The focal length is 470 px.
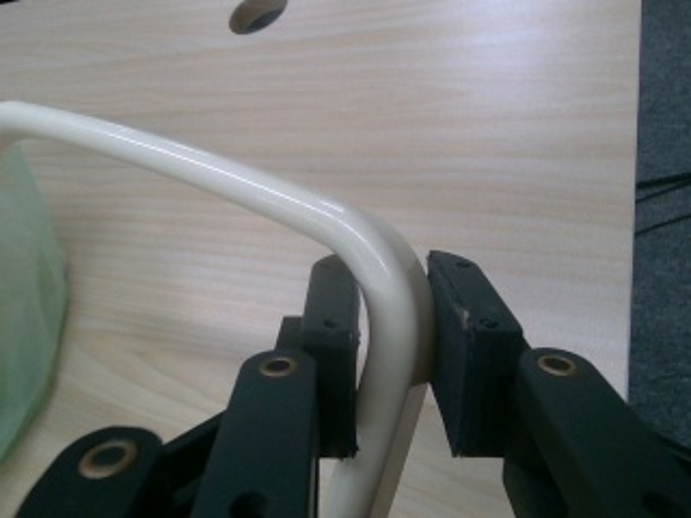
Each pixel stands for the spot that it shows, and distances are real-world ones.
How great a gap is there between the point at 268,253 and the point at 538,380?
197mm

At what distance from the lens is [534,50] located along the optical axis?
24.9 centimetres

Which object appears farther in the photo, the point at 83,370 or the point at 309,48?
the point at 309,48

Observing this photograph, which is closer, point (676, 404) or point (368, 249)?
point (368, 249)

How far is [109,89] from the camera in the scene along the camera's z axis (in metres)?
0.377

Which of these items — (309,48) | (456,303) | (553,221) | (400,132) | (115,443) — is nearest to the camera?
(115,443)

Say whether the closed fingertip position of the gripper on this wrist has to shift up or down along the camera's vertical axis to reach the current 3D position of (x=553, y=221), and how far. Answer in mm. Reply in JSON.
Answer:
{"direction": "up", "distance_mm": 23}

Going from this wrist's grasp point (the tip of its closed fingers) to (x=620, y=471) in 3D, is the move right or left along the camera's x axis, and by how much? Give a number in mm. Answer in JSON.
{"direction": "right", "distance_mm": 19}

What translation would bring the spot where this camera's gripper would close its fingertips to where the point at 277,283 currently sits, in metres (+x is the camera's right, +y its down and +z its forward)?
(-0.044, 0.006, 0.126)

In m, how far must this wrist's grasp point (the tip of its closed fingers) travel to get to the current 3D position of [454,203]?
0.124

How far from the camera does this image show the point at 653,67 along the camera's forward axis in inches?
38.23

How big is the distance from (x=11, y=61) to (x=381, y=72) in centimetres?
40.7

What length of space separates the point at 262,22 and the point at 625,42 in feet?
0.825

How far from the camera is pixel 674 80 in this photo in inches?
37.14

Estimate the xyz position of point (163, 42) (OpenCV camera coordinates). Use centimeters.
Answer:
(-14.9, -17.8, 38.3)

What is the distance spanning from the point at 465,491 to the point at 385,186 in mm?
143

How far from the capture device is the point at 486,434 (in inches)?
2.91

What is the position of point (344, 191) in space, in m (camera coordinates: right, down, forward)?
(-0.001, -0.036, 0.250)

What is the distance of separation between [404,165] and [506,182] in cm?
5.2

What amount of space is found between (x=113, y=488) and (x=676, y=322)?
3.024 ft

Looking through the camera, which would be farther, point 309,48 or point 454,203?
point 309,48

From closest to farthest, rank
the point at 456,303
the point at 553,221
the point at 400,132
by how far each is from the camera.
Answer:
the point at 456,303
the point at 553,221
the point at 400,132

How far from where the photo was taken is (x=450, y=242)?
0.709 feet

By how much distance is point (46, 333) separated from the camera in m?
0.266

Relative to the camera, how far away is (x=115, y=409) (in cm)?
23.9

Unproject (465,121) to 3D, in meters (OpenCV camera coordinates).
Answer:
(0.062, -0.071, 0.243)

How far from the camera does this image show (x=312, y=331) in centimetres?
7.3
